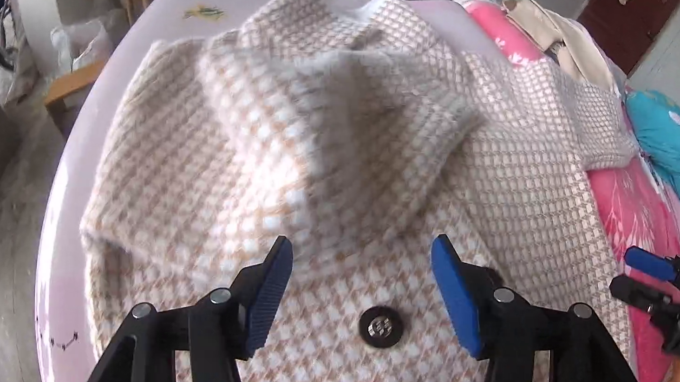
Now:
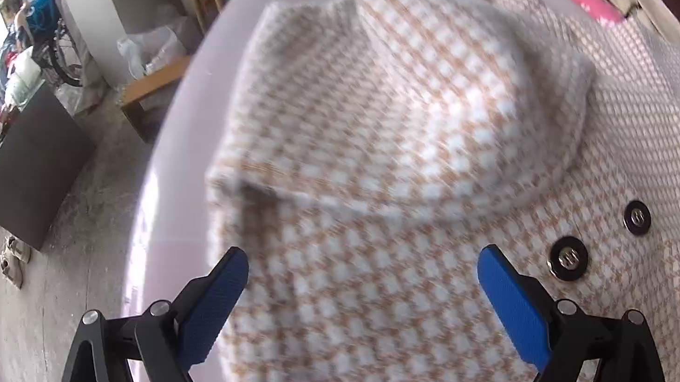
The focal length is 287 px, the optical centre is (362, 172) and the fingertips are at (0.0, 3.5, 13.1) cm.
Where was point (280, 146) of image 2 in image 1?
[124, 210]
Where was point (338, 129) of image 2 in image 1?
[174, 192]
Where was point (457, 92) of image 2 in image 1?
[268, 168]
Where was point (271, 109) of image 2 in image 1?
[125, 171]
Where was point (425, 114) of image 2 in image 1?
[248, 182]
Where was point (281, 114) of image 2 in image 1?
[131, 176]
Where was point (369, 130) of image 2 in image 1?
[199, 194]
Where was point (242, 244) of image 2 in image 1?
[104, 285]
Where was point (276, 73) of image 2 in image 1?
[137, 128]
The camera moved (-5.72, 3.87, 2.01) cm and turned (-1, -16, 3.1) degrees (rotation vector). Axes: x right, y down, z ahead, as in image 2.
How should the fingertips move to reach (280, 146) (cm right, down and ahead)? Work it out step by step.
Match in image 1: (124, 210)
Lens distortion: too large to triangulate
Depth ~ 15.1 cm
Right of the camera = (x - centre x) * depth / focal length = (280 - 362) * 15.1 / 287 = -4.3 cm
Down from the camera = (y - centre y) * depth / focal length = (146 - 172) * 15.1 / 287 = -1.4 cm
Offset = (right, down, depth) - fingertips = (-4.3, -1.4, 15.1) - (0.0, 3.5, 13.1) = (-4.3, -4.9, 2.0) cm
Is that point where the fingertips would close? no
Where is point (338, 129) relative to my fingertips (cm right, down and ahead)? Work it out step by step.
Match in image 1: (174, 192)
Lens distortion: too large to triangulate
Depth ~ 15.6 cm
Right of the camera = (x - centre x) * depth / focal length = (338 - 362) * 15.6 / 287 = -1.3 cm
Down from the camera = (y - centre y) * depth / focal length = (129 - 172) * 15.6 / 287 = -2.3 cm
Offset = (right, down, depth) - fingertips = (-1.3, -2.3, 15.6) - (0.0, 3.5, 13.1) = (-1.3, -5.8, 2.5) cm
Is that point where the fingertips would close? no
